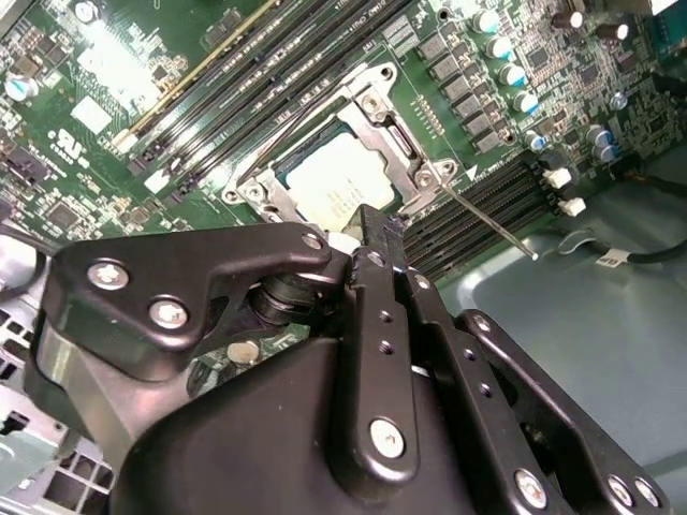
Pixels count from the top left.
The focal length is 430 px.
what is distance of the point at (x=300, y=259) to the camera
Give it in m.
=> 0.108
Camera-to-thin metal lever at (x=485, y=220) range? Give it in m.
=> 0.222
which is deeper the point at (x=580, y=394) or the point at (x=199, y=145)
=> point at (x=199, y=145)
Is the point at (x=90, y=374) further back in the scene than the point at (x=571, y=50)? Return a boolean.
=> false
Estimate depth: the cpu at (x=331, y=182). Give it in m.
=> 0.204
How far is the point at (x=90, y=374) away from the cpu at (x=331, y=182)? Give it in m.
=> 0.151
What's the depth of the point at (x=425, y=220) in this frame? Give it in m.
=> 0.224
